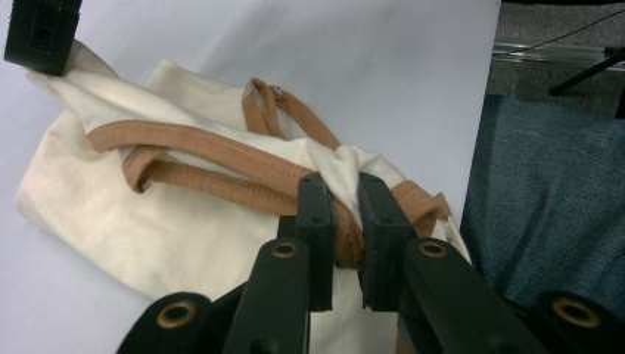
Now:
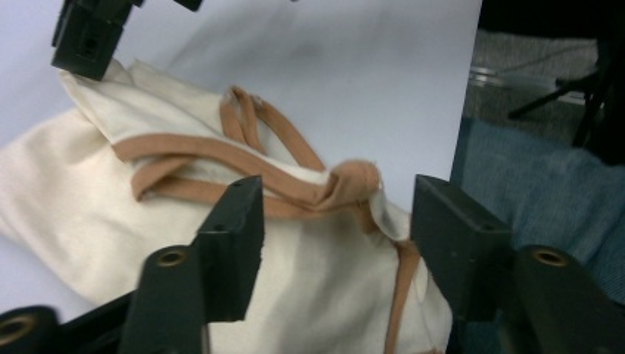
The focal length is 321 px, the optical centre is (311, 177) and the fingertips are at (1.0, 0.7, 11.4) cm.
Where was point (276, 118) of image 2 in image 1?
[296, 107]
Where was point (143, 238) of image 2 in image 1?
[168, 230]
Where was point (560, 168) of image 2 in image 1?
[600, 142]
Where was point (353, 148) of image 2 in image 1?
[373, 131]
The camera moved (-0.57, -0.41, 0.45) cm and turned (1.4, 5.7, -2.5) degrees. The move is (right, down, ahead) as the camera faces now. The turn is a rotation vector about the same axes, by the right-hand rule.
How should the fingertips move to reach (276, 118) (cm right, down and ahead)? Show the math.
In image 1: (296, 107)
Lens distortion: small
With the camera's turn undone = (296, 107) rotated by (-1.4, -5.7, 2.5) degrees = (267, 113)
Parallax in x = 267 - 276 = -9 px, too small to triangulate
Depth ≈ 19.3 cm
Right of the camera = (x - centre x) · depth / focal length = (276 - 311) · 19.3 / 321 = -2.1 cm
Down from the camera = (y - centre y) · depth / focal length = (118 - 177) · 19.3 / 321 = -3.5 cm
Offset = (right, down, depth) - fingertips = (-2.1, -3.5, 19.3) - (1.0, 0.7, 11.4) = (-3.1, -4.2, 7.9) cm
Would the fingertips close on that exact spot? no
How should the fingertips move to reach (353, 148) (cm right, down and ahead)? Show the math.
In image 1: (373, 131)
Lens distortion: small
With the camera's turn undone = (373, 131) rotated by (-1.4, -5.7, 2.5) degrees = (342, 142)
Parallax in x = 342 - 353 = -11 px
Pixels from centre = 342 - 311 = 31 px
Depth = (focal length · move right - pixels from centre · move ahead) / parallax = (321 · (-0.57) - 31 · 0.45) / (-11) = (-182.97 - 13.95) / (-11) = -196.92 / (-11) = 17.9 cm
Right of the camera = (x - centre x) · depth / focal length = (353 - 311) · 17.9 / 321 = 2.3 cm
Down from the camera = (y - centre y) · depth / focal length = (148 - 177) · 17.9 / 321 = -1.6 cm
Offset = (right, down, depth) - fingertips = (2.3, -1.6, 17.9) - (1.0, 0.7, 11.4) = (1.3, -2.3, 6.5) cm
Would the fingertips close on that exact spot? no
